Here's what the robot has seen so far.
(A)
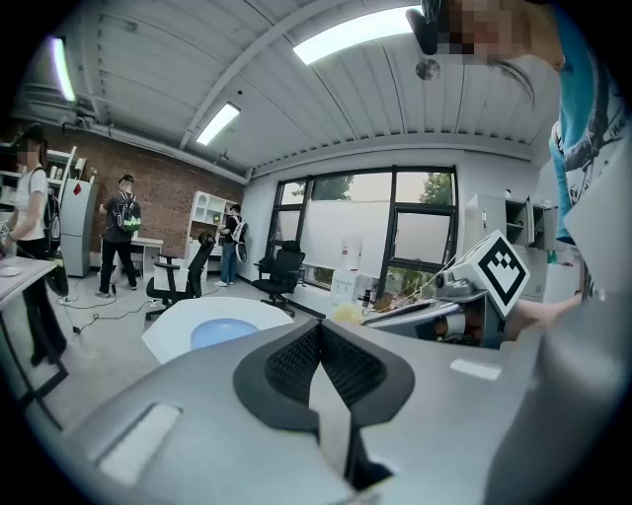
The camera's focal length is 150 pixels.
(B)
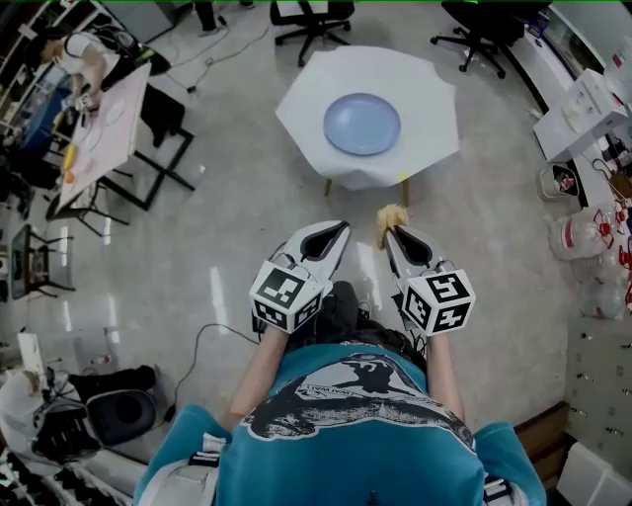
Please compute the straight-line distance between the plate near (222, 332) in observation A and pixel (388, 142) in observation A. Roughly 8.4 ft.
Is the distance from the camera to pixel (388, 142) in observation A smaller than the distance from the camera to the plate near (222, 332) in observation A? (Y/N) N.
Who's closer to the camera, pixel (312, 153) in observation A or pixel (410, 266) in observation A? Pixel (410, 266) in observation A.
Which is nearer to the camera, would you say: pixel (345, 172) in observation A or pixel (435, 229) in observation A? Pixel (435, 229) in observation A.
